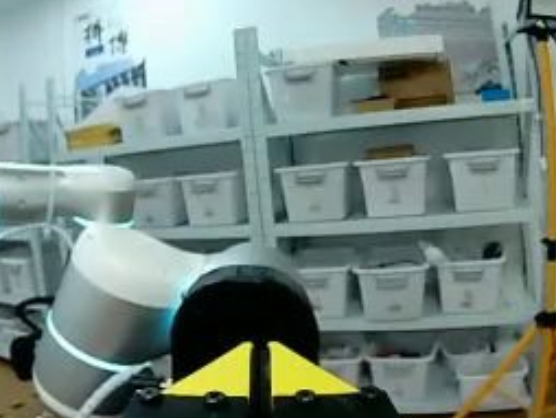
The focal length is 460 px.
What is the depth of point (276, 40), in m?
2.401
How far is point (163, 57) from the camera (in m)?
2.651
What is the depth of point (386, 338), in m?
2.029
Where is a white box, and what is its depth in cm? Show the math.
Position in the image: (392, 182)
Endpoints: (364, 186), (425, 186)
Span in pixels = 425 - 364 = 61 px
Real span ~ 24.2 cm
Distance from the camera = focal length * real span / span in pixels = 460 * 24.2 / 61 = 182.5 cm
